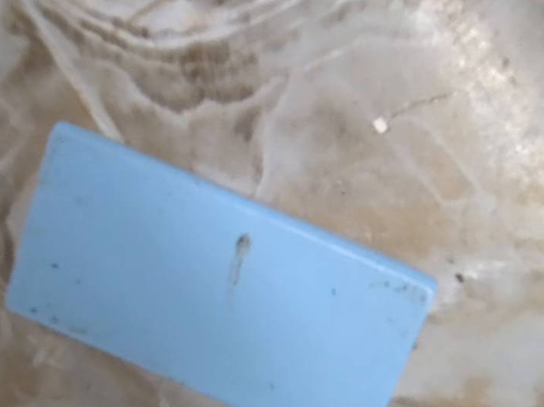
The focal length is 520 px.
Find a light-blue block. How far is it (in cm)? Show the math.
Location: (166, 270)
Opposite edges: (28, 213), (401, 370)
Span in pixels = sqrt((401 - 28)**2 + (370 - 213)**2) = 405 px
Actual span ~ 5.9 cm
Distance from the camera = focal length * actual span / span in pixels = 520 * 5.9 / 405 = 7.6 cm
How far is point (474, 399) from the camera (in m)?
0.091
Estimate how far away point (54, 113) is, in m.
0.089
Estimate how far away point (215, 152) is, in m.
0.088
